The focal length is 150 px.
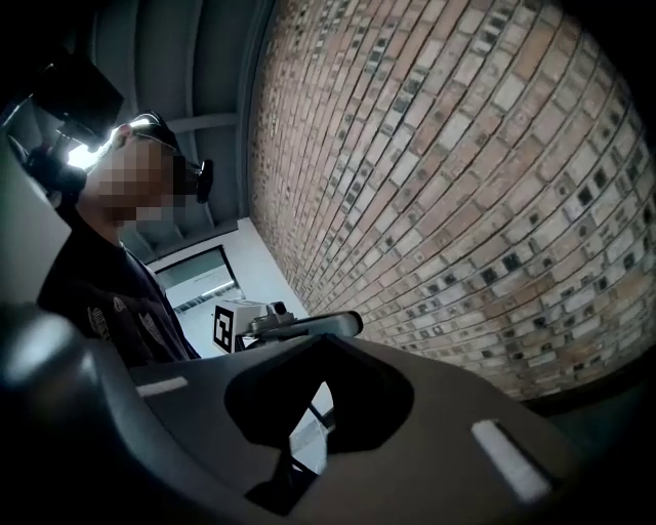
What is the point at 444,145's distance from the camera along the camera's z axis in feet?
1.016

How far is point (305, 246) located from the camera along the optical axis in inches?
43.76

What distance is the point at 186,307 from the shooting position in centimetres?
188.0

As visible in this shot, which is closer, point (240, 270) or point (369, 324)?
point (369, 324)

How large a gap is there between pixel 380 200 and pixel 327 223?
0.350 m

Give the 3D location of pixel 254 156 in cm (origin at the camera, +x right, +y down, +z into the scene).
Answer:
(-69.0, -98.9, 125.1)

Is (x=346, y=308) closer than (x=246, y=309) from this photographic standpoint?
No

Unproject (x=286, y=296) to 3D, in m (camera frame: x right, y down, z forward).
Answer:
(-0.464, 0.435, 1.735)

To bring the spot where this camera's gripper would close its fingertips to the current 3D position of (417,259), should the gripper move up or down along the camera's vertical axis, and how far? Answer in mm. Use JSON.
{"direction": "up", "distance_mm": 51}

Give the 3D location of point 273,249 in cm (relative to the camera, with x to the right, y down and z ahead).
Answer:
(-61.9, -11.1, 173.8)

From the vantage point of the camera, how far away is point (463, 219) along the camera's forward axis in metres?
0.354

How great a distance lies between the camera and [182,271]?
171.5 cm

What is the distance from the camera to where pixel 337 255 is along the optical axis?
2.866ft

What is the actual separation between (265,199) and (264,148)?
477 mm

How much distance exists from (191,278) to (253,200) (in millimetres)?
1530

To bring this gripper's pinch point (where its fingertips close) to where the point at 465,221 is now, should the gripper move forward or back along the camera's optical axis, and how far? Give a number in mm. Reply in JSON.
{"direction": "forward", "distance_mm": 244}

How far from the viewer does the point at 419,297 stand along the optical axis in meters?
0.560

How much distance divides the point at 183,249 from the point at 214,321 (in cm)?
240.6

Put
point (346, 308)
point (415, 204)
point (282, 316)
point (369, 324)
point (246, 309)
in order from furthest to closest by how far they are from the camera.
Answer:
point (346, 308) > point (369, 324) > point (415, 204) > point (282, 316) > point (246, 309)

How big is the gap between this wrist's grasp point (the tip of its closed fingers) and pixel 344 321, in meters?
0.047

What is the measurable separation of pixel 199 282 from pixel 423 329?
2655mm

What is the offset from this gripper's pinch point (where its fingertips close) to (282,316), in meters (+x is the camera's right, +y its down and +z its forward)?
(-0.057, 0.030, 0.106)

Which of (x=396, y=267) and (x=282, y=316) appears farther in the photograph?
(x=396, y=267)

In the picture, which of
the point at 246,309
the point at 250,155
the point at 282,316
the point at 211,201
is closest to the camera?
the point at 246,309

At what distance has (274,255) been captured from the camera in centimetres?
179.1

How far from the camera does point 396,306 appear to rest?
67.1 cm

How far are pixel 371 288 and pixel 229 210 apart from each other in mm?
2149
